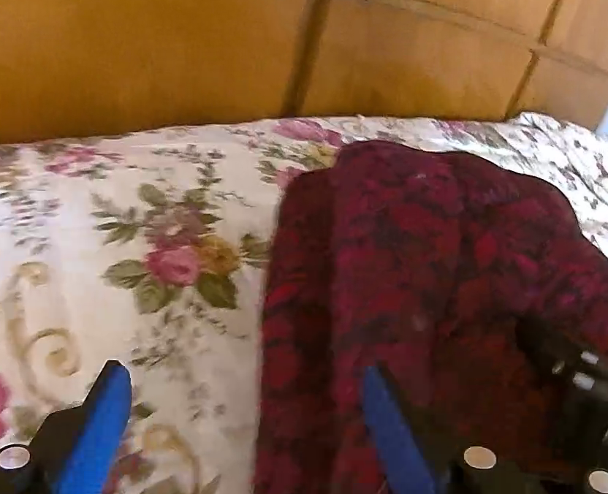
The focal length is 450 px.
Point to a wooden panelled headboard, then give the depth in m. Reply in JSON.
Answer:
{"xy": [117, 48], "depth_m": 0.348}

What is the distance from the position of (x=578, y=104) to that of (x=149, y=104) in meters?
0.767

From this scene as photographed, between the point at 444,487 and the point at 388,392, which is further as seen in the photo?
the point at 388,392

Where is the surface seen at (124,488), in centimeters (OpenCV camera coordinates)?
(-7.4, 10.3, 16.2)

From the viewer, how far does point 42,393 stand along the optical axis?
18.0cm

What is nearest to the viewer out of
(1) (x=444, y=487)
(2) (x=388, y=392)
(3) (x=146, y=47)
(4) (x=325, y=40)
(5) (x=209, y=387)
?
(1) (x=444, y=487)

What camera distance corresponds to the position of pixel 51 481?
0.063 m

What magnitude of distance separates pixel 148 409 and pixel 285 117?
1.225ft

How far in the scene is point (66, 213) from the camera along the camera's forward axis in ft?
0.867

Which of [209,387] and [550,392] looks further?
[209,387]

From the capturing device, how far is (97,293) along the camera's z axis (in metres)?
0.231

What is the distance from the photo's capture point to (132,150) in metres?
0.343

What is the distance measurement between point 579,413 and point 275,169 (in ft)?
0.931

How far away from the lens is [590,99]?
739mm

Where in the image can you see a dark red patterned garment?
(402, 326)

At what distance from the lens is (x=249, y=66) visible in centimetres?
42.5

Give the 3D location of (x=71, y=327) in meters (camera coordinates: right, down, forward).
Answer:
(-0.120, 0.042, 0.211)

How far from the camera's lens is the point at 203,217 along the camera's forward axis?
0.299m

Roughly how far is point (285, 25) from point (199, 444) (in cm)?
37.9
